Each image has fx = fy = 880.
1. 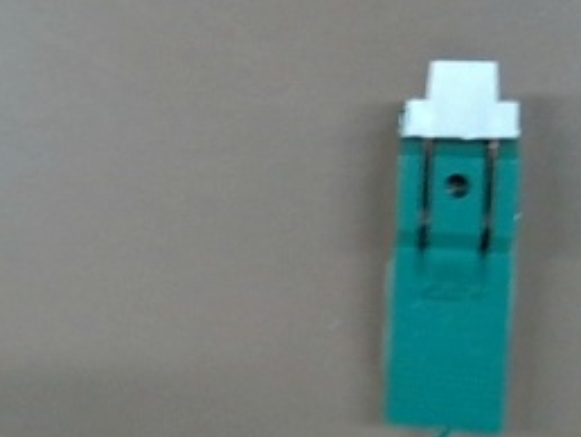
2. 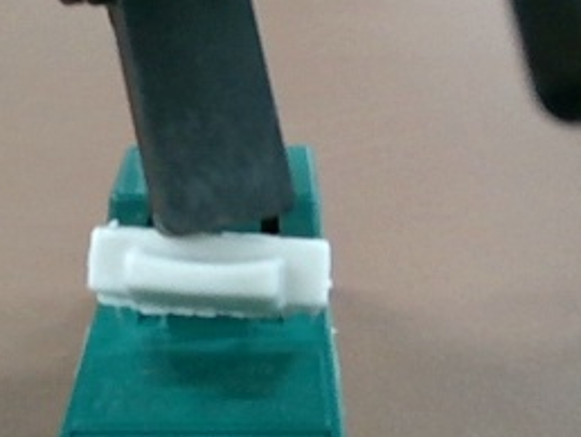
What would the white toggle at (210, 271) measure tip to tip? Around 42 millimeters
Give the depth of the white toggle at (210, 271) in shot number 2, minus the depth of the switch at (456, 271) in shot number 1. -172 millimeters
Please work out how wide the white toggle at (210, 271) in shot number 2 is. Around 14 millimeters
